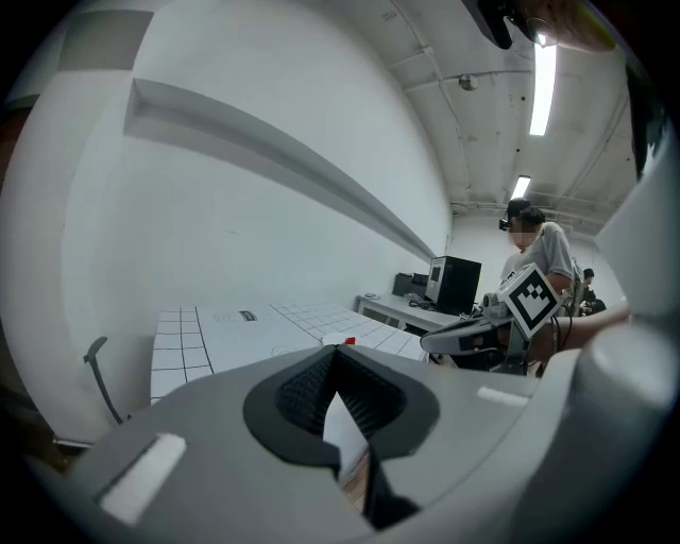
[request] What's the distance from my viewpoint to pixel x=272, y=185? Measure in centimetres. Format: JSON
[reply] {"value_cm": 65.6}
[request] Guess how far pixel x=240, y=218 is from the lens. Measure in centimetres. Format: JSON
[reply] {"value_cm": 59.3}
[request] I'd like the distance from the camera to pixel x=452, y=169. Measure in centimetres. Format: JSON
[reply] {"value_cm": 222.3}
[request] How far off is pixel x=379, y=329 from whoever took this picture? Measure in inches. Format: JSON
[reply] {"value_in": 24.5}
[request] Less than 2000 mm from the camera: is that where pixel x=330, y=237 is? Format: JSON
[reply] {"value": true}
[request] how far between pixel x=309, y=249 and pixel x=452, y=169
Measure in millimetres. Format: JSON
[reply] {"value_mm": 3074}
